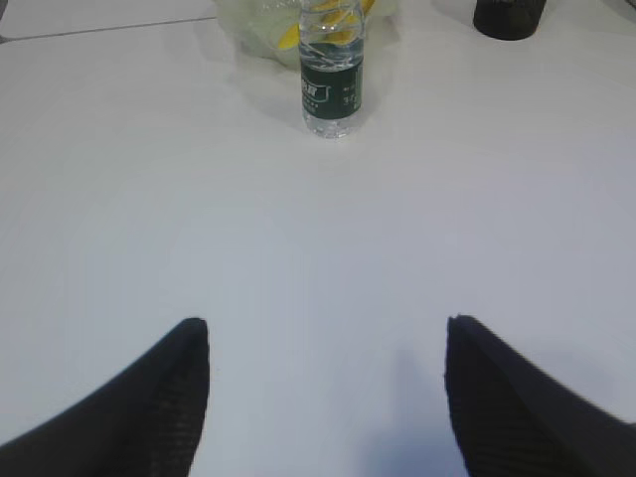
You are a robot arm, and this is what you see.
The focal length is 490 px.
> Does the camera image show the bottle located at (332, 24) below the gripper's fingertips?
no
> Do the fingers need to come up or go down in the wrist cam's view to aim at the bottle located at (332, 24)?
up
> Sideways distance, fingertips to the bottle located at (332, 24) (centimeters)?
right: 0.7
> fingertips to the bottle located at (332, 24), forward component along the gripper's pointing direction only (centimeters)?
33.9
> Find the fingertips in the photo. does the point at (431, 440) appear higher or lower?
lower
